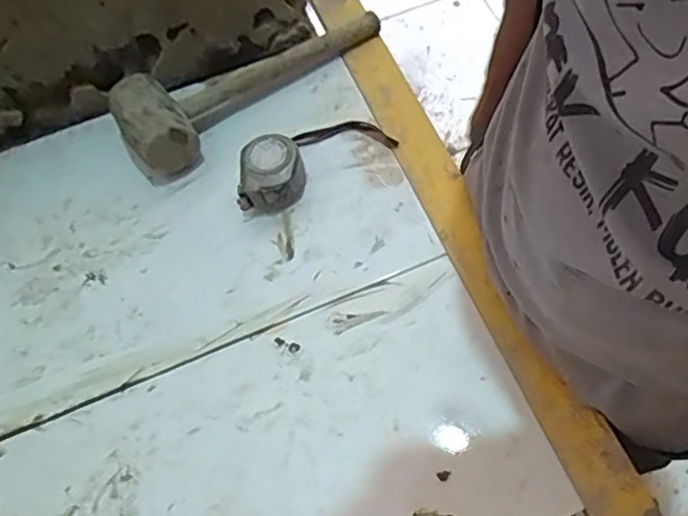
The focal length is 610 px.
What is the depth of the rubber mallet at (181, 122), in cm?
62.4
